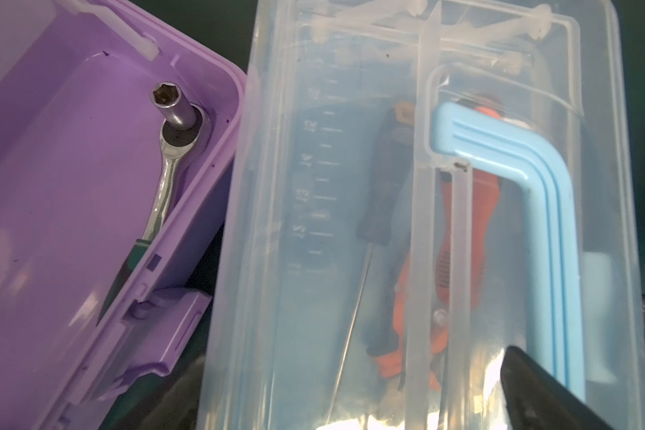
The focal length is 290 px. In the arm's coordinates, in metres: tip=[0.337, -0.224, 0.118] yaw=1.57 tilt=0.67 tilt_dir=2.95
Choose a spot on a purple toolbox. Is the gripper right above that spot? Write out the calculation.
Purple toolbox: pixel (58, 56)
Going straight down, the gripper lands at: (337, 313)
Error right in the image ≈ -0.189 m
Error up in the image ≈ 0.161 m
Image right, in the arm's axes = (cos(yaw), sin(yaw)) = (cos(1.57), sin(1.57)) = (0.001, 1.000)
Image up, in the arm's axes = (-sin(yaw), cos(yaw)) = (-1.000, 0.001)
Move = error right × image right + error up × image up = -0.189 × (0.001, 1.000) + 0.161 × (-1.000, 0.001) = (-0.161, -0.189) m
Goal = tip + move = (0.337, -0.224) + (-0.161, -0.189) = (0.176, -0.413) m
Length of the move = √((-0.161)² + (-0.189)²) = 0.248 m
Lined up (within 0.02 m)? 0.248 ≥ 0.02, so no
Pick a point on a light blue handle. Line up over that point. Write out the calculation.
Light blue handle: pixel (505, 150)
Going straight down, the gripper lands at: (337, 313)
Error right in the image ≈ 0.049 m
Error up in the image ≈ 0.068 m
Image right, in the arm's axes = (cos(yaw), sin(yaw)) = (cos(1.57), sin(1.57)) = (0.001, 1.000)
Image up, in the arm's axes = (-sin(yaw), cos(yaw)) = (-1.000, 0.001)
Move = error right × image right + error up × image up = 0.049 × (0.001, 1.000) + 0.068 × (-1.000, 0.001) = (-0.068, 0.049) m
Goal = tip + move = (0.337, -0.224) + (-0.068, 0.049) = (0.269, -0.175) m
Length of the move = √((-0.068)² + 0.049²) = 0.084 m
Lined up before the move (within 0.02 m)? 0.084 ≥ 0.02, so no
